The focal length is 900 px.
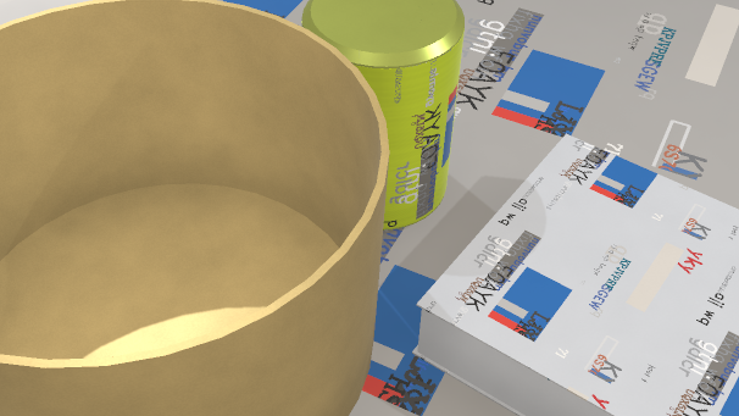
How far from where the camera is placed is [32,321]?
412mm

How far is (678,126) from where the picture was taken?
1.724 feet

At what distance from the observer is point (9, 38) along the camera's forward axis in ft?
1.272

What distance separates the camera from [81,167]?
0.450 meters

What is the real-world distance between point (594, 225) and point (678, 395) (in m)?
0.094

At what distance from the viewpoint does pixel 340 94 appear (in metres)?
0.383

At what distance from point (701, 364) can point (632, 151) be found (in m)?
0.173

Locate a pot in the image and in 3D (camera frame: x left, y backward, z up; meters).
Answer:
[122, 247], at (0.123, -0.445, -0.019)

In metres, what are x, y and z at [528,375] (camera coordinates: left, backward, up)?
(-0.065, -0.368, -0.068)

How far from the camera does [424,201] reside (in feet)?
1.490

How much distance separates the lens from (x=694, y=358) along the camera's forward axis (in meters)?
0.367

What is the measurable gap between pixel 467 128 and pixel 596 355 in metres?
0.190

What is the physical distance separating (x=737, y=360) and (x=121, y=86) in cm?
30.1

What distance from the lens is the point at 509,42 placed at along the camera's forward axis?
0.581 meters

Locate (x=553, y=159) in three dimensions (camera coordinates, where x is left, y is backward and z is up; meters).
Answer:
(-0.091, -0.450, 0.024)
